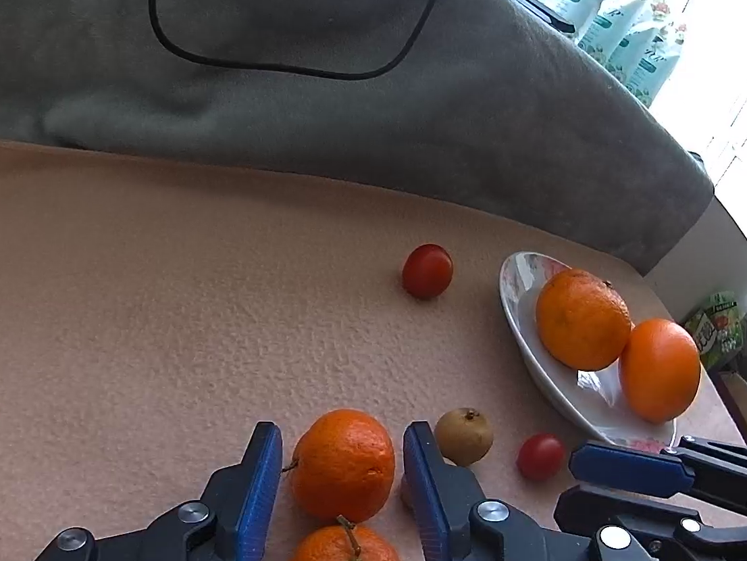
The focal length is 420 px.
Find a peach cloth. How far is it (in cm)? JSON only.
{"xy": [45, 338], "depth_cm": 14.2}
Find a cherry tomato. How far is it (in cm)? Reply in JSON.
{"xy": [427, 269], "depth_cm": 23.7}
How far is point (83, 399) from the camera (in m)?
0.14
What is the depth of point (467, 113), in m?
0.24
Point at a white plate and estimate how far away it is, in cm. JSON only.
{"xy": [589, 397], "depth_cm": 24.4}
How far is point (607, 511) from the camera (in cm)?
10.7
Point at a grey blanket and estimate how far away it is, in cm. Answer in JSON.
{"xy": [510, 122], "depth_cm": 25.8}
